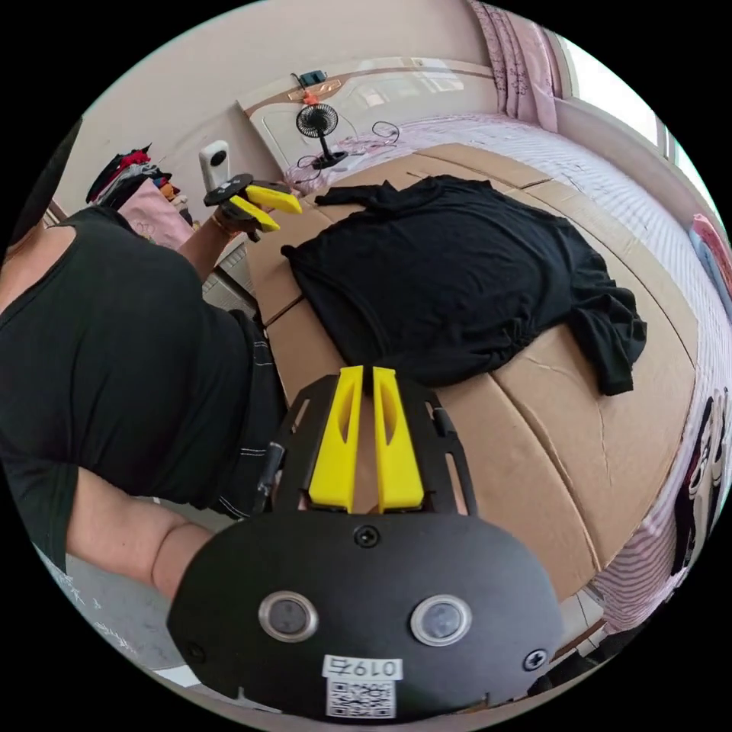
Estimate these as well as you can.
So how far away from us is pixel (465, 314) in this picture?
I'd estimate 0.257 metres.

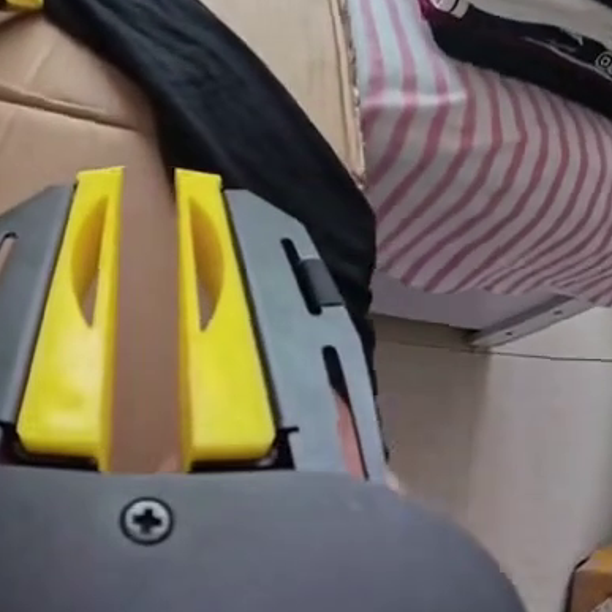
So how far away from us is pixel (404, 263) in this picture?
I'd estimate 0.567 metres.

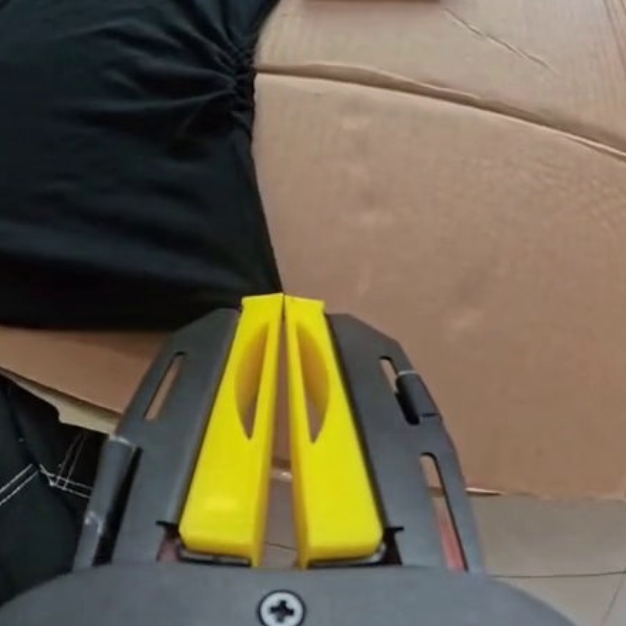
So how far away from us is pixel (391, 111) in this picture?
I'd estimate 0.233 metres.

